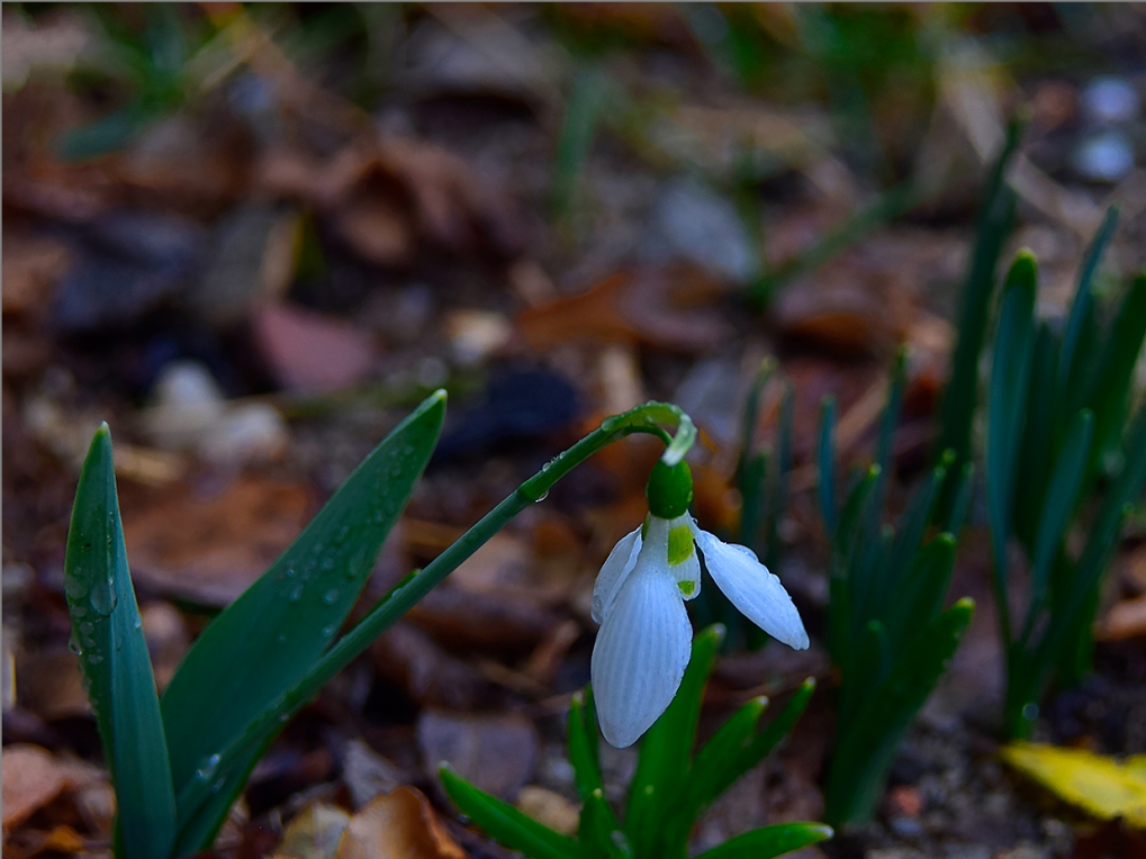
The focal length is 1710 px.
- What's the depth of the cluster of green shoots at (653, 805) in this frame? No need to be exact.
- 23 cm
- Would the drooping white flower at (662, 615) go between two walls 4 cm apart?
- yes
- Distance of the drooping white flower at (662, 615) from the lens? No need to be exact.
- 18 cm
